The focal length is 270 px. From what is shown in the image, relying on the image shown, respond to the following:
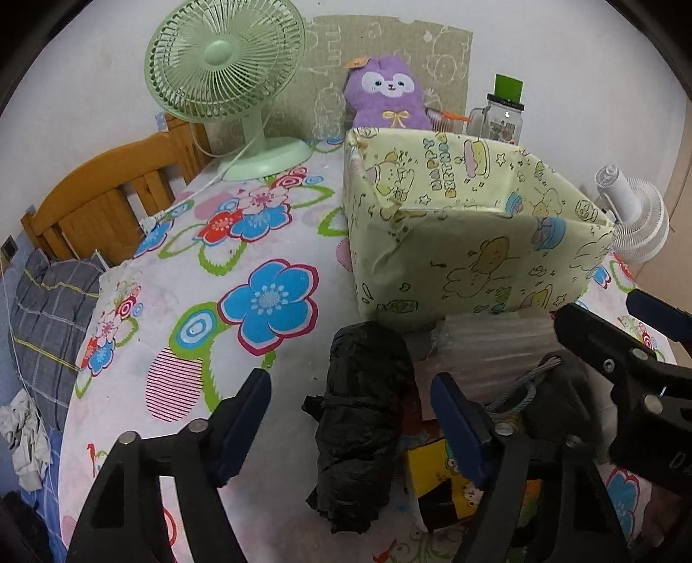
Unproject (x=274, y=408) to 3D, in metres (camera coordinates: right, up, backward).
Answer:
(-0.047, -0.066, -0.153)

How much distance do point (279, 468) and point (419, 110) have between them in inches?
19.85

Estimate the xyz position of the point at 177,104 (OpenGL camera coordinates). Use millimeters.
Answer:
(-230, 267, -225)

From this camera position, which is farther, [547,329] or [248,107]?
[248,107]

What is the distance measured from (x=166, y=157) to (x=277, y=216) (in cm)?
41.5

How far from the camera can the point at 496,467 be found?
5.6 centimetres

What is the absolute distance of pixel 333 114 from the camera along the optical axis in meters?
0.445

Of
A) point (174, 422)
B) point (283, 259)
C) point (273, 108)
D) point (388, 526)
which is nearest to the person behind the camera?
point (388, 526)

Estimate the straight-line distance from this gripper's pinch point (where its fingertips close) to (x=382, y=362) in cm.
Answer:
2.0

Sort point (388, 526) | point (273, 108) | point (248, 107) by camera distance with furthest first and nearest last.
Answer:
point (273, 108) → point (248, 107) → point (388, 526)

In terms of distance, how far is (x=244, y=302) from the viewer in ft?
0.679

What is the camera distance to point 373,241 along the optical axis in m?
0.123

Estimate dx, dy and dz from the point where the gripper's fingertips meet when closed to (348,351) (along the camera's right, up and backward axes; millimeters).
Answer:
(0, 8, -12)

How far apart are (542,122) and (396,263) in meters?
0.689

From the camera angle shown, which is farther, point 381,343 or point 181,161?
point 181,161

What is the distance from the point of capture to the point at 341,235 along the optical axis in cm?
25.9

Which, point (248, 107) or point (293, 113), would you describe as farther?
point (293, 113)

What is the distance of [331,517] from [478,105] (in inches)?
26.93

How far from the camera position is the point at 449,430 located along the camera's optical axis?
84mm

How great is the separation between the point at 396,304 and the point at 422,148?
7.00 inches

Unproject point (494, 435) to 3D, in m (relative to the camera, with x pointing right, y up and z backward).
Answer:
(0.045, -0.041, -0.066)

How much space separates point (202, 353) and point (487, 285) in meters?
0.202

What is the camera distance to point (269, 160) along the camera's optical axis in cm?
36.7

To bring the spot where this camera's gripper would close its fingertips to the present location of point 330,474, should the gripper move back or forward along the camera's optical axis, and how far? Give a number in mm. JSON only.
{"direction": "back", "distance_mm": 23}

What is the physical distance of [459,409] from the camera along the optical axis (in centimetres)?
8.1

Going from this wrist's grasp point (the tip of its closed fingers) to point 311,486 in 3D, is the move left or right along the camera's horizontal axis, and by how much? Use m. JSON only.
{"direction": "left", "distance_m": 0.021}

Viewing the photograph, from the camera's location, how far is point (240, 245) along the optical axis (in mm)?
257
